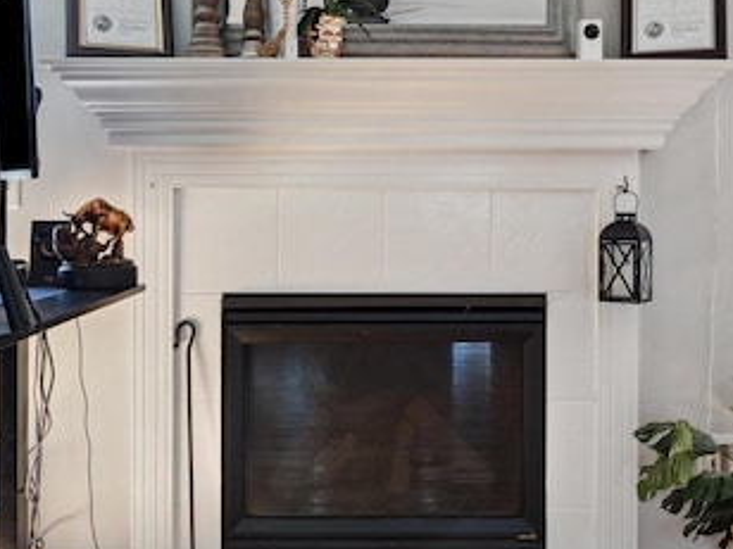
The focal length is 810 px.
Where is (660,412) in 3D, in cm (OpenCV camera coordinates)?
(86, 40, 234)

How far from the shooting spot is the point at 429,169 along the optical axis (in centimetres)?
229

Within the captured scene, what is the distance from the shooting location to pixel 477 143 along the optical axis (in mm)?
2224

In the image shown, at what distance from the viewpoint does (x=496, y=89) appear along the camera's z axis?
6.98 ft

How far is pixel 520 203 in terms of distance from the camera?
230 centimetres

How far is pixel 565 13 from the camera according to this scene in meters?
2.28

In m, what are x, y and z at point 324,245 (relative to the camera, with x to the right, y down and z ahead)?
(-0.11, -0.08, 2.34)

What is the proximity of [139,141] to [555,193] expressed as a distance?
1181mm

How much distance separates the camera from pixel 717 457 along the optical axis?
234 cm

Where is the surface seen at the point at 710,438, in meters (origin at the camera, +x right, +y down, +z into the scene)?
(0.93, 0.44, 2.16)

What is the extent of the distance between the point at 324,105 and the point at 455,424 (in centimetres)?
99

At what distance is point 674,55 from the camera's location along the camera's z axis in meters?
2.21

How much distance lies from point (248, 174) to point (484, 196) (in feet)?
2.21

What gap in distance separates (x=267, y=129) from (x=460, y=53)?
1.95ft

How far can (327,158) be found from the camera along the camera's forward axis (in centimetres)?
230

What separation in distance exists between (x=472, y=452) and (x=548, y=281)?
1.79 ft

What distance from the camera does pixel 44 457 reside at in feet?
8.01

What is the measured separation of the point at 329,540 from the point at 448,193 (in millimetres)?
1045
